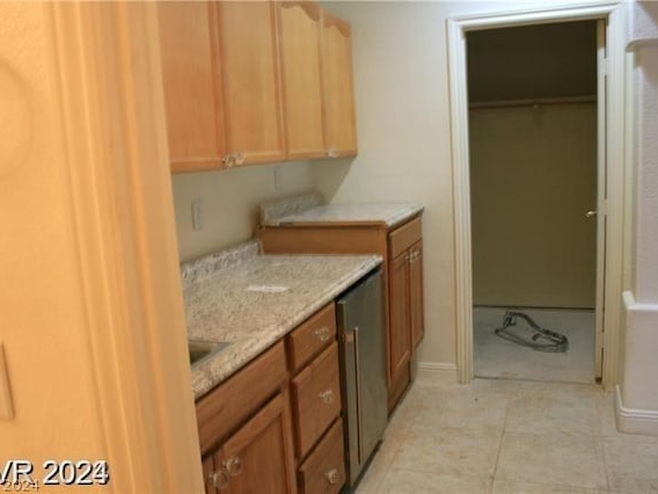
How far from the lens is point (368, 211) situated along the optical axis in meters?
3.29

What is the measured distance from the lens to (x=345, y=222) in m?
2.92

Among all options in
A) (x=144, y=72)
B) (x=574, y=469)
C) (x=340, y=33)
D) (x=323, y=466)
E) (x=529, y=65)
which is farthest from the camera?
(x=529, y=65)

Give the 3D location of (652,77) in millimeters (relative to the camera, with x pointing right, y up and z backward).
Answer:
(1363, 714, -2665)

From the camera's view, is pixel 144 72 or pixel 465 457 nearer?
pixel 144 72

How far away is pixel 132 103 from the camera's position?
73 cm

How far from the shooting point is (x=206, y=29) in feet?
6.72

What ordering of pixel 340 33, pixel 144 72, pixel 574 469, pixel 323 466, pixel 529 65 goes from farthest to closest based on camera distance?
pixel 529 65
pixel 340 33
pixel 574 469
pixel 323 466
pixel 144 72

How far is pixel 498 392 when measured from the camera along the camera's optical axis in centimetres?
348

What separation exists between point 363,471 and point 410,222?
1.28 metres

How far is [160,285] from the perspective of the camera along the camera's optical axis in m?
0.79

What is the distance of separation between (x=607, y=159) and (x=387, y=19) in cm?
138

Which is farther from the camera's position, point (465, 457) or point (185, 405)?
point (465, 457)

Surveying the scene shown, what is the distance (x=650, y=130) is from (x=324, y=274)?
60.1 inches

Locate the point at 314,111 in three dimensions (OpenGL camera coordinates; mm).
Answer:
(-67, 625, -2960)

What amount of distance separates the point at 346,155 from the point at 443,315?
1064 millimetres

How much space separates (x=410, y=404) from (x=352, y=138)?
148 cm

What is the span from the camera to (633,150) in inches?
115

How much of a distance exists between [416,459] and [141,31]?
246 centimetres

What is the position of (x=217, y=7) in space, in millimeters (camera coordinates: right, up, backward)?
(-365, 782, -2092)

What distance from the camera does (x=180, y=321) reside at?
2.75ft

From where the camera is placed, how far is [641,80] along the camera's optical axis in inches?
106

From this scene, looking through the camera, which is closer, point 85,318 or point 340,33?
point 85,318
